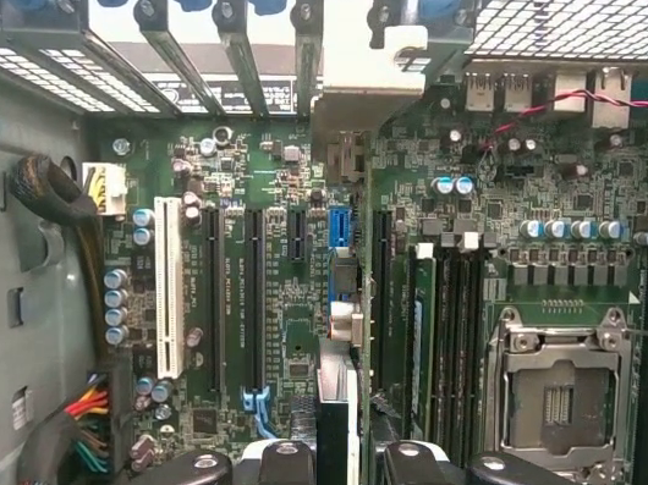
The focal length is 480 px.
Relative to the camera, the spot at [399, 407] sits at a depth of 24.2 cm.
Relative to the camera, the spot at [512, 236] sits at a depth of 24.3 cm.
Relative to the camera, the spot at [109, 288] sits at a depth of 23.1 cm.
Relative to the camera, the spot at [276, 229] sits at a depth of 23.8 cm.
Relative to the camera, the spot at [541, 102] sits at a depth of 22.7 cm.
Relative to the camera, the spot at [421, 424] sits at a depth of 22.1 cm.
